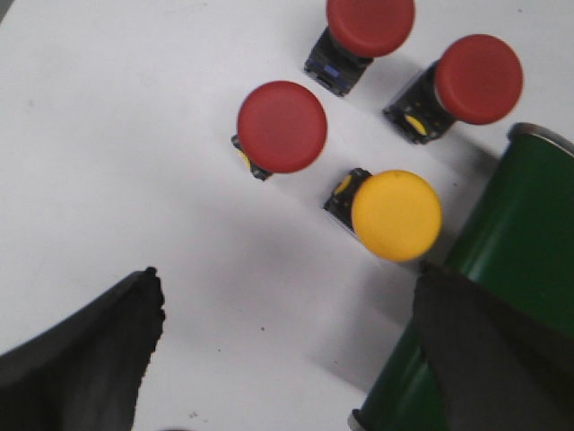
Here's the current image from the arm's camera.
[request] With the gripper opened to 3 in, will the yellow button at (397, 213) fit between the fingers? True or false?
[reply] True
